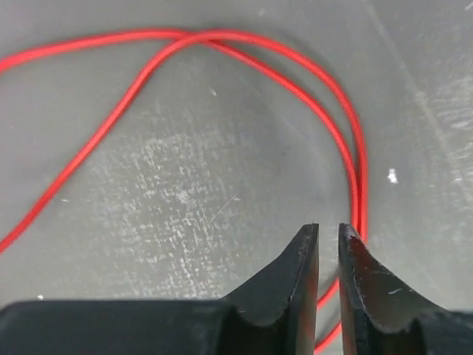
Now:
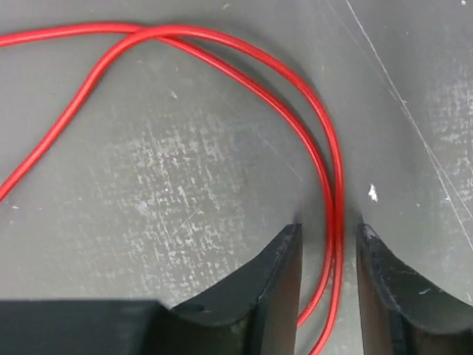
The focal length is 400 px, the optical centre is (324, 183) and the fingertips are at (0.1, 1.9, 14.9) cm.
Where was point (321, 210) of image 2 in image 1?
[346, 193]
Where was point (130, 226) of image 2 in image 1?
[172, 214]
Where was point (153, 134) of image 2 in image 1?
[194, 128]
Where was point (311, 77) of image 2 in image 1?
[338, 73]
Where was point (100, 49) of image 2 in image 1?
[148, 53]
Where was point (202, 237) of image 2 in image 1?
[238, 222]
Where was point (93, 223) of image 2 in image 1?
[137, 213]
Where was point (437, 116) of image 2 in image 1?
[449, 106]
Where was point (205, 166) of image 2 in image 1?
[242, 157]
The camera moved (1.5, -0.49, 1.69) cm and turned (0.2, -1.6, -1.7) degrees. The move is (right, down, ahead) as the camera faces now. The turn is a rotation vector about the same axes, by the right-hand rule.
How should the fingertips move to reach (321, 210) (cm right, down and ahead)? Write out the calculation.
Same point in image 1: (346, 193)
Lens distortion: small
Corrected for the turn = (346, 193) rotated by (-0.2, 1.6, 1.7) degrees = (357, 195)
Shift in x = 357 - 321 = 36 px
Pixels from centre = 357 - 324 = 33 px
Depth = (focal length * move right - pixels from centre * move ahead) / shift = (400 * 1.5 - 33 * 1.69) / 36 = (600 - 55.77) / 36 = 544.23 / 36 = 15.1 cm
Right of the camera = (x - centre x) * depth / focal length = (321 - 324) * 15.1 / 400 = -0.1 cm
Down from the camera = (y - centre y) * depth / focal length = (210 - 183) * 15.1 / 400 = 1.0 cm
Offset = (right, down, depth) - fingertips = (-0.1, 1.0, 15.1) - (0.1, 1.9, 14.9) = (-0.2, -0.9, 0.2) cm
Between the fingers? maybe
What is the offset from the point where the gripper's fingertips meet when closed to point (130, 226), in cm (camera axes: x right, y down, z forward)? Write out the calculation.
Same point in image 1: (172, 214)
Lens distortion: small
Corrected for the turn = (172, 214) rotated by (-0.2, 1.6, 1.7) degrees = (184, 211)
Shift in x = 184 - 130 = 54 px
Pixels from centre = 184 - 324 = -140 px
Depth = (focal length * move right - pixels from centre * move ahead) / shift = (400 * 1.5 - (-140) * 1.69) / 54 = (600 - (-236.6)) / 54 = 836.6 / 54 = 15.5 cm
Right of the camera = (x - centre x) * depth / focal length = (130 - 324) * 15.5 / 400 = -7.5 cm
Down from the camera = (y - centre y) * depth / focal length = (226 - 183) * 15.5 / 400 = 1.7 cm
Offset = (right, down, depth) - fingertips = (-7.5, 1.7, 15.5) - (0.1, 1.9, 14.9) = (-7.6, -0.2, 0.6) cm
Between the fingers? no
